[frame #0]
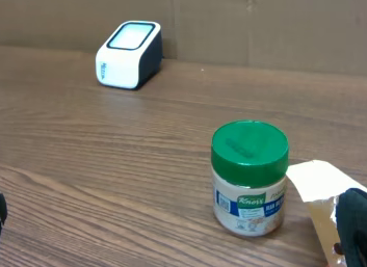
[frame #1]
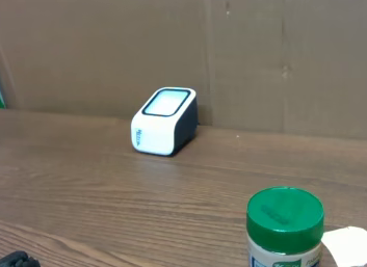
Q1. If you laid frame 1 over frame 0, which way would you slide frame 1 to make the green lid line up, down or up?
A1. up

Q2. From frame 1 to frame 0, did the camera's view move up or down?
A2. down

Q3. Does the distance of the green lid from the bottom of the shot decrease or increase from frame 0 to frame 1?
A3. decrease

